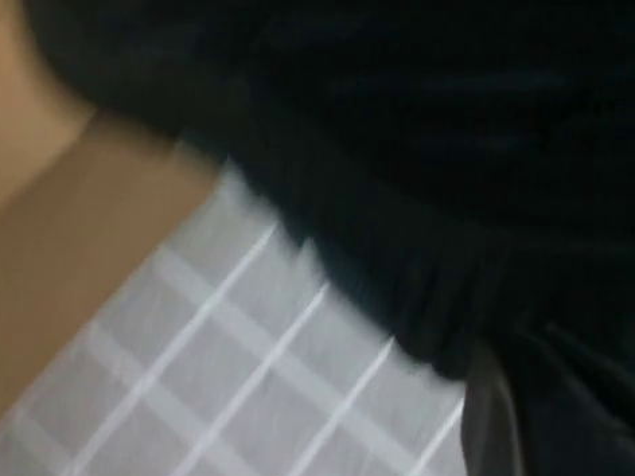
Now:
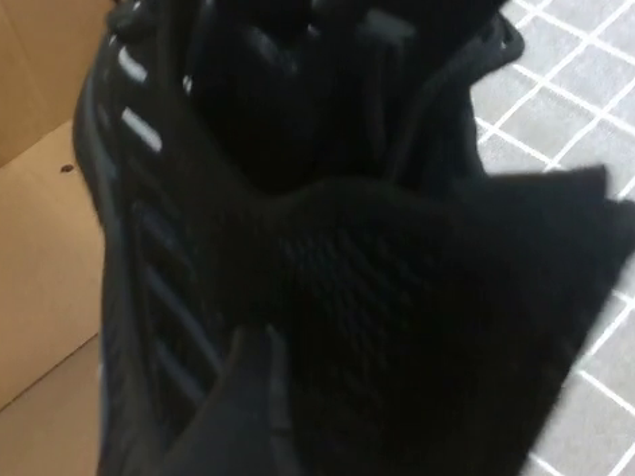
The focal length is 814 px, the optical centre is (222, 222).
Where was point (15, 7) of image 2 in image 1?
out of view
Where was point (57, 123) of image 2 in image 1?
out of view
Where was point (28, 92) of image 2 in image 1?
out of view
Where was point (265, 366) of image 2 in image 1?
on the gripper
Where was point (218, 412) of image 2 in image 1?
on the gripper
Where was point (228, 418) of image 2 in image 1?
on the gripper
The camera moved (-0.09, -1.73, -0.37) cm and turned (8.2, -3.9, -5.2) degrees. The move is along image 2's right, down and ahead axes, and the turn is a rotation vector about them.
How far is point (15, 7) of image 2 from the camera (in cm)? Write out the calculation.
Match in image 1: out of view, so can't triangulate
Depth by eye ~ 44.5 cm
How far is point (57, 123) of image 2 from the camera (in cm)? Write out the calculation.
Match in image 1: out of view, so can't triangulate
Depth by eye ~ 51.5 cm
